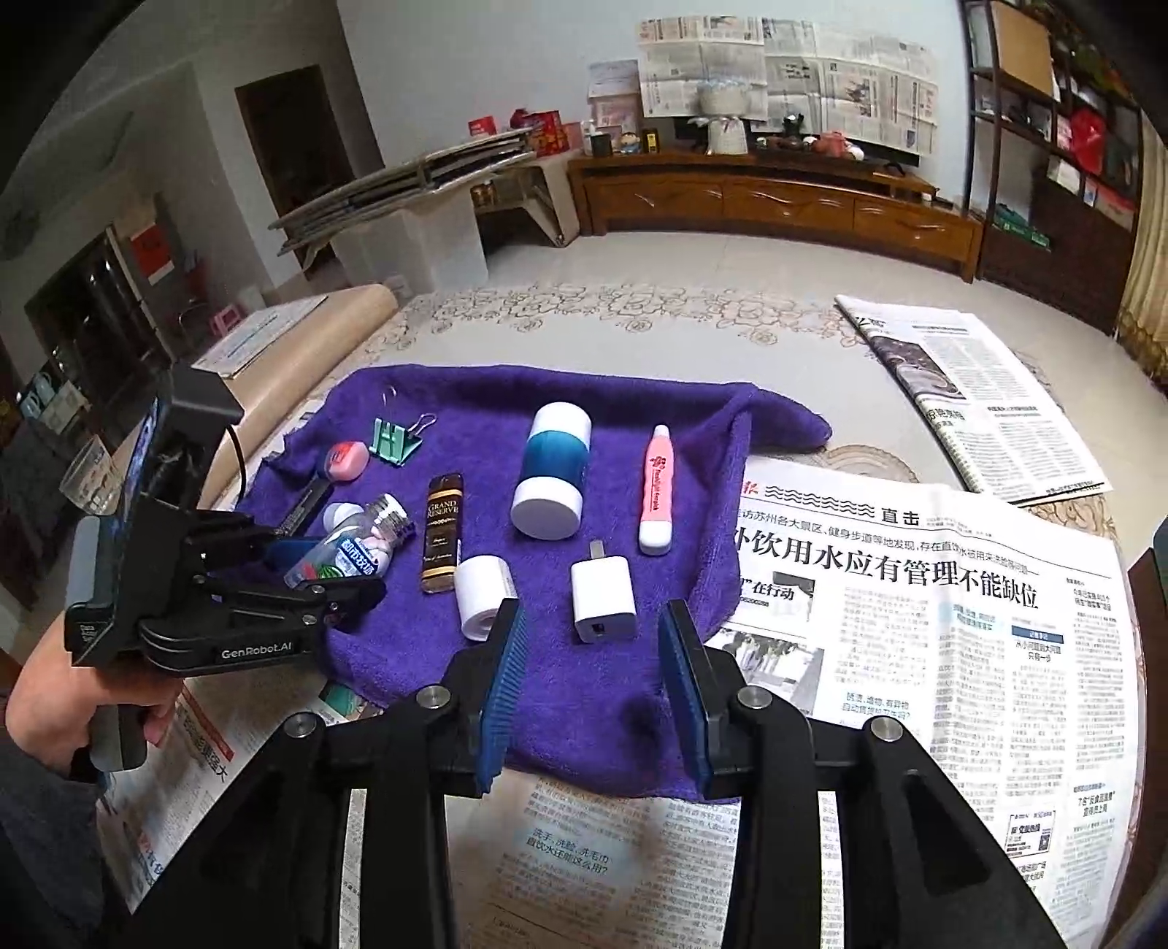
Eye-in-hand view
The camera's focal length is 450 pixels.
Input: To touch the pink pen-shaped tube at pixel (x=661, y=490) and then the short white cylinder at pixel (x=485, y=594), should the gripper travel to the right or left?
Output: left
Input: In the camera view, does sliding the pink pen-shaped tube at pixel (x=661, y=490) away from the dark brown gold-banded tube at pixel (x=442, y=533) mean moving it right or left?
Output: right
